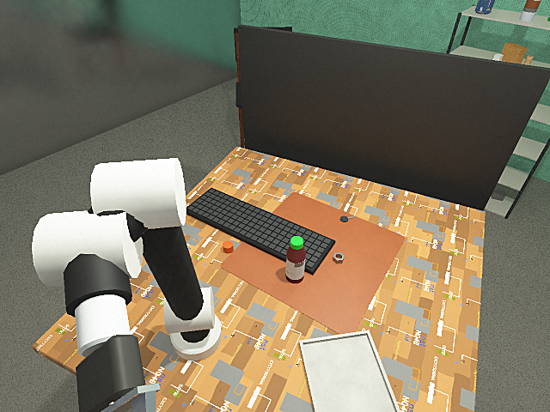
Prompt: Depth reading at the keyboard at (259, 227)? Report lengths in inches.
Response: 40.3 inches

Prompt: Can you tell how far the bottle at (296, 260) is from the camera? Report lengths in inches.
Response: 33.2 inches

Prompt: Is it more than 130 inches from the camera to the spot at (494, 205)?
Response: No

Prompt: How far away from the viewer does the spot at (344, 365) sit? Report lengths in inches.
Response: 29.4 inches

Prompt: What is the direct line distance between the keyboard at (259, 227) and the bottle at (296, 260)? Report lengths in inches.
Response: 8.4 inches

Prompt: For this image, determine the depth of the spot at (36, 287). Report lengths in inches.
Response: 76.9 inches

